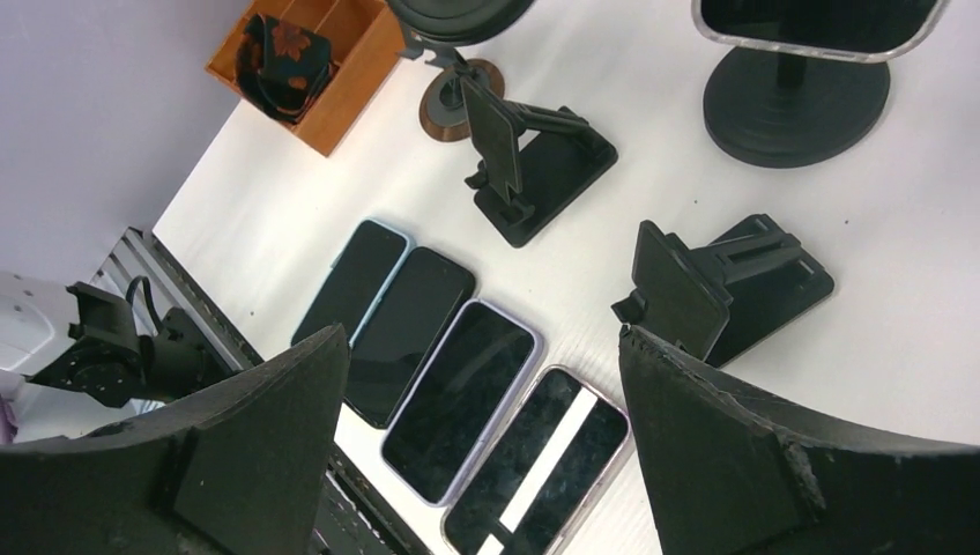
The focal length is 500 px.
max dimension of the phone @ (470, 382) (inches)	5.8
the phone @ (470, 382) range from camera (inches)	15.0
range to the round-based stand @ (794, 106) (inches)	13.2
